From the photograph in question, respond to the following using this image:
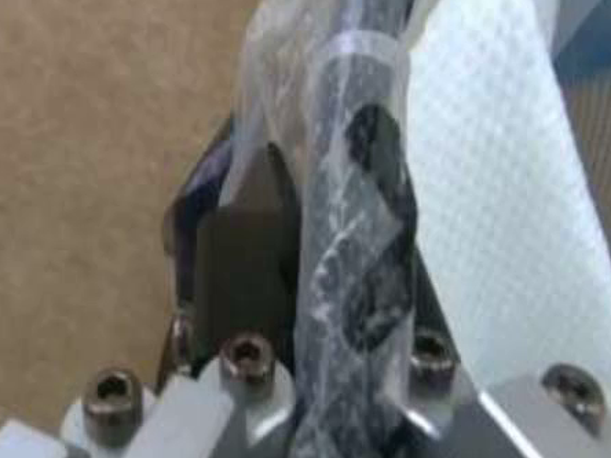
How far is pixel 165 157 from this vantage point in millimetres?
457

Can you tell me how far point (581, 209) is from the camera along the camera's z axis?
6.49 inches

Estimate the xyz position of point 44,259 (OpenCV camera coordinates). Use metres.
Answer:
(-0.165, 0.015, 0.412)

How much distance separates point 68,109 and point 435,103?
0.351 m

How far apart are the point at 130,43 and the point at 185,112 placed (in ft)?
0.183

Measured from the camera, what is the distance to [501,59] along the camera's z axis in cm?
15.1

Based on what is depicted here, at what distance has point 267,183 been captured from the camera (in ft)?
0.430

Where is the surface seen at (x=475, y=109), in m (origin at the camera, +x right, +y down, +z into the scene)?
(0.037, -0.020, 0.154)

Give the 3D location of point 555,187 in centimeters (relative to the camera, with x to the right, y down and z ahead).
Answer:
(5.7, -0.7, 16.2)

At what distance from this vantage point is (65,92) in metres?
0.447

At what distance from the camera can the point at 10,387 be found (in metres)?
0.385

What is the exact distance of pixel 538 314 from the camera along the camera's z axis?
0.173m

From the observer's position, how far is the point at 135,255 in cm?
43.2

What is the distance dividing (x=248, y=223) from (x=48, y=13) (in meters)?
0.394

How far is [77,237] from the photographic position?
42.3 cm

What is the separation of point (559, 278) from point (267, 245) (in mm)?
84

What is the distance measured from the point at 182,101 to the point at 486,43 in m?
0.350
